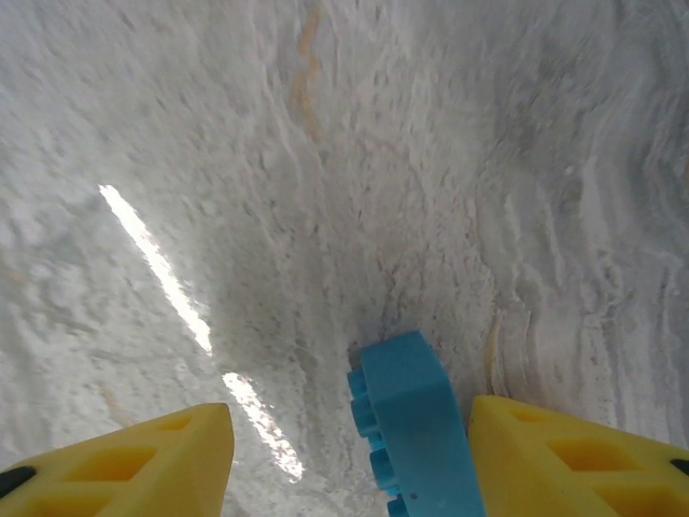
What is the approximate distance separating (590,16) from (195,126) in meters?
0.111

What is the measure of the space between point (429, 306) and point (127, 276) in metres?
0.087

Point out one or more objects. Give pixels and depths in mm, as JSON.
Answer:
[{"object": "light blue brick", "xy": [415, 431], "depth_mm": 97}]

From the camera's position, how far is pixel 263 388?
0.416 feet

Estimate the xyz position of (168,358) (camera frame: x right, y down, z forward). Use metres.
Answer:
(-0.052, 0.029, 0.123)

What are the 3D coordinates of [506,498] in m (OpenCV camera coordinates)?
(0.029, 0.043, 0.075)

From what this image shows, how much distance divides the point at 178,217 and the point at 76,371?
0.056m

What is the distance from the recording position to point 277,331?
12.4cm

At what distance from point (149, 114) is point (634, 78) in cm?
13.4

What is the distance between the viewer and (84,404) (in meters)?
0.125

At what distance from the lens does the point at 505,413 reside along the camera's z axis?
8.0 cm

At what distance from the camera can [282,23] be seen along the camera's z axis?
0.109 m

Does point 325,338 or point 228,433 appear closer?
point 228,433

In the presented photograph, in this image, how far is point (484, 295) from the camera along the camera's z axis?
4.94 inches

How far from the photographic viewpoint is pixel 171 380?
0.125m

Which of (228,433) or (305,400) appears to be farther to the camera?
(305,400)

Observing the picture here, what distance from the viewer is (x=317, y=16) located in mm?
109
